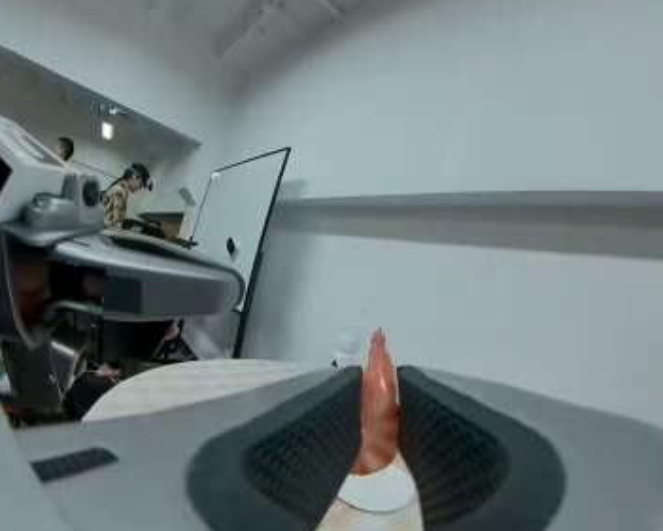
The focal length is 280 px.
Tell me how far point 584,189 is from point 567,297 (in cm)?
32.9

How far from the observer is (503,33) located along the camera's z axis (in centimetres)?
80.2

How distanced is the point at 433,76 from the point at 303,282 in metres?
1.26

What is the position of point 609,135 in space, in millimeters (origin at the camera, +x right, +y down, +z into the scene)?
(780, -359, 527)

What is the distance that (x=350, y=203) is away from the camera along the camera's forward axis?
1378 millimetres

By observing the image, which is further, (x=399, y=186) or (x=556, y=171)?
(x=399, y=186)

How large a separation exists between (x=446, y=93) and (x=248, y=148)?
1807mm

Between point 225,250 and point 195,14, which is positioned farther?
point 195,14

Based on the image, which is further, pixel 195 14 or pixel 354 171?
pixel 195 14

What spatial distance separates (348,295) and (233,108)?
283.3 centimetres

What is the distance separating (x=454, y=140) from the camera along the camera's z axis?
36.00 inches

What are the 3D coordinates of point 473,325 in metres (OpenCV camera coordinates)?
(0.482, 0.219, 0.905)

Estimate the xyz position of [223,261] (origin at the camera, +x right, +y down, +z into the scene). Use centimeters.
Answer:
(-64.8, -1.6, 170.3)

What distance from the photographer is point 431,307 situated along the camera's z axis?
1037 millimetres

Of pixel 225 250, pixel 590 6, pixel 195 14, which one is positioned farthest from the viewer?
pixel 195 14

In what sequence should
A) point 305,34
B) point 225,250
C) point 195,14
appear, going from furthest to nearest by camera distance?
point 195,14, point 305,34, point 225,250

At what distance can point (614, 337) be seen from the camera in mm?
567

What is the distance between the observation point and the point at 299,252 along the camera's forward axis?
1721 mm

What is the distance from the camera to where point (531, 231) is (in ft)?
2.61

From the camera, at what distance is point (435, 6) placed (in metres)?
1.09

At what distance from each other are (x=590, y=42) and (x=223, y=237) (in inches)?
81.15

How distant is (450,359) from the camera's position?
3.103 feet

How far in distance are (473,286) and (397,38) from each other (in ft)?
4.50
